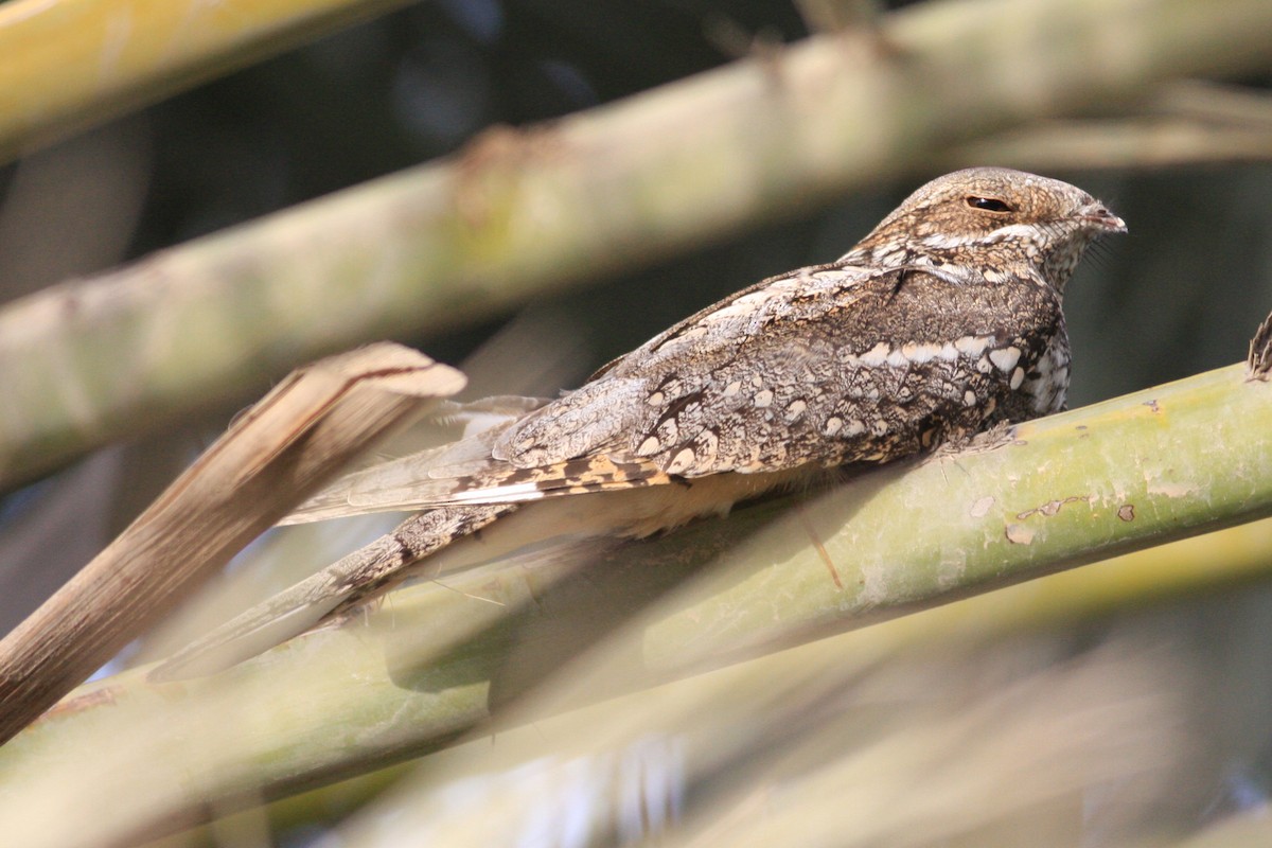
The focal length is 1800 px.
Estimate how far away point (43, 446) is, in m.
0.295
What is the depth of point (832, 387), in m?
0.442
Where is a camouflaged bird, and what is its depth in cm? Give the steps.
Pixel: (740, 396)
Edge pixels: (160, 671), (1122, 229)
Apparent size = sqrt((1122 - 160)**2 + (671 - 229)**2) = 1059 px
Physical size ~ 26.0 cm
Distance from the camera = focal length * physical size / apparent size = 1800 * 26.0 / 1059 = 44.2 cm
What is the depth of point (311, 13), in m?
0.290
